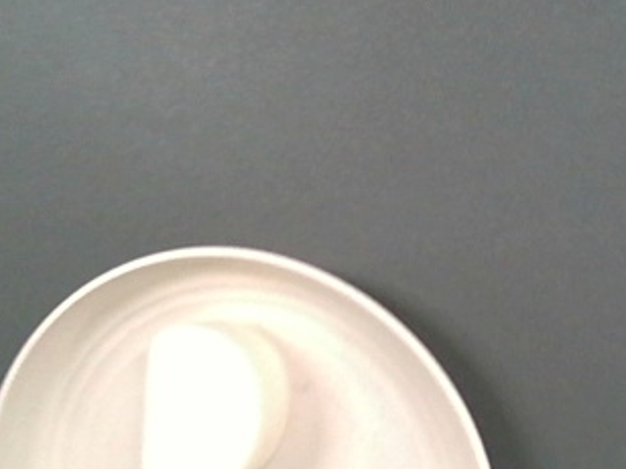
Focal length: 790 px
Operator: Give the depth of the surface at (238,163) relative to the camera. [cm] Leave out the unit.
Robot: 29.9
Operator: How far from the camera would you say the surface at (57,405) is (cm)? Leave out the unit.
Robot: 29.9
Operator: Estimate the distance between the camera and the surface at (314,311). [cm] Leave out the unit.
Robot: 27.5
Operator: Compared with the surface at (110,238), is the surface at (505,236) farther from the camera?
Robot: no
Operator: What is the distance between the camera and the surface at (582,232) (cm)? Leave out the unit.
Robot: 26.3
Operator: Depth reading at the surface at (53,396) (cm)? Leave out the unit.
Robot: 29.8
